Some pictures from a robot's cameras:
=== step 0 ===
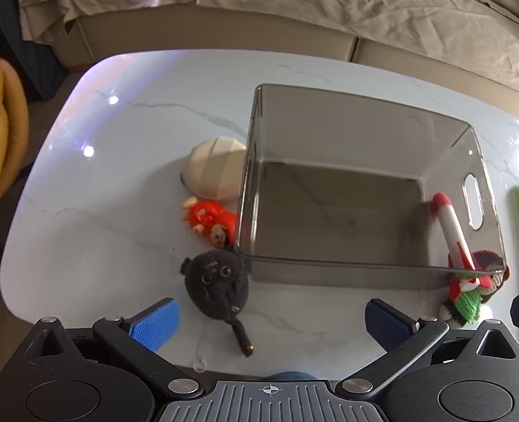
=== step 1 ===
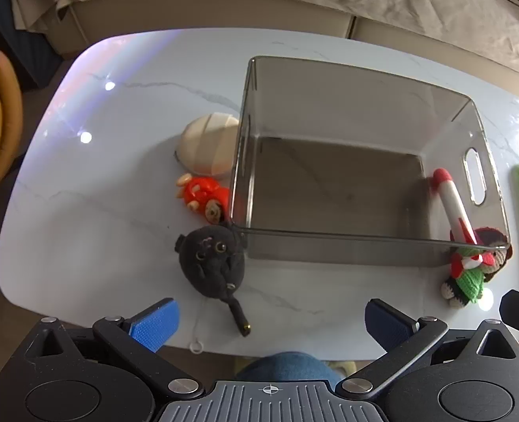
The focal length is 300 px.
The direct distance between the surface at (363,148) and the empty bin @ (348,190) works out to 8 centimeters.
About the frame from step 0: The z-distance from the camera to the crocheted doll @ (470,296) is 30 centimeters.
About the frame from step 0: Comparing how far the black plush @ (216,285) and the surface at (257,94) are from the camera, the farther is the surface at (257,94).
